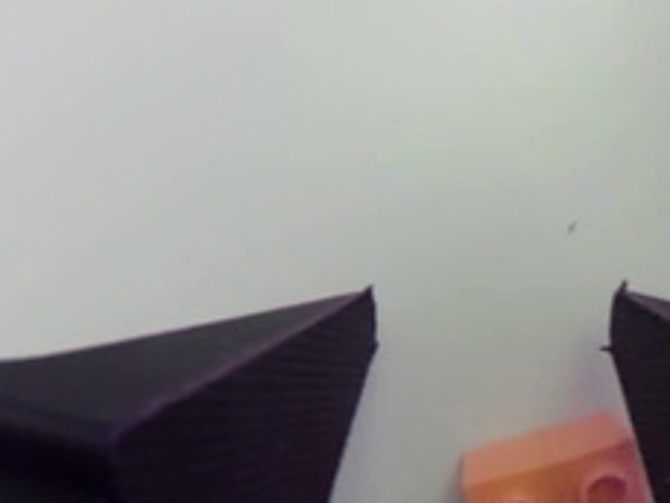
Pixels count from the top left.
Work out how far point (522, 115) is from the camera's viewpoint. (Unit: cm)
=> Somewhere near 12.3 cm.
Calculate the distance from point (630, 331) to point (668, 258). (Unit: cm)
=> About 3.1 cm.
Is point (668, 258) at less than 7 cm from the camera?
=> No
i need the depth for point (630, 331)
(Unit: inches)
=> That's 3.8 in.
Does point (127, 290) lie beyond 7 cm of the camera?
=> Yes
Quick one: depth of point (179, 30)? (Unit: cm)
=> 13.8 cm.
